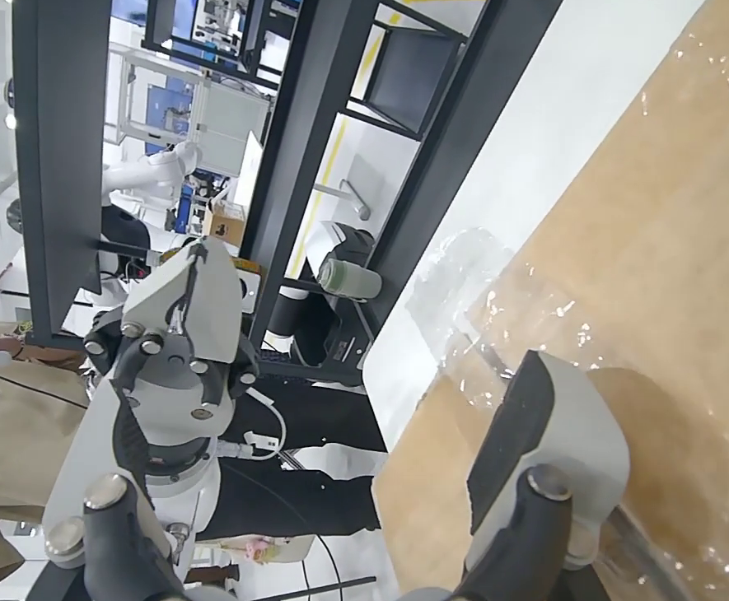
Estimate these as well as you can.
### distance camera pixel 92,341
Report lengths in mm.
186 millimeters.

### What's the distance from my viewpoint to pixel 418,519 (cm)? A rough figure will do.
18 centimeters.

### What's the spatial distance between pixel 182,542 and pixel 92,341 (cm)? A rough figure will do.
21 centimeters.

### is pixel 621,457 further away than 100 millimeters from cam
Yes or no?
No.

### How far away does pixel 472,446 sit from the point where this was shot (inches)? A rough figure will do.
6 inches.

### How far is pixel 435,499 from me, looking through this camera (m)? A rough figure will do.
0.18 meters.

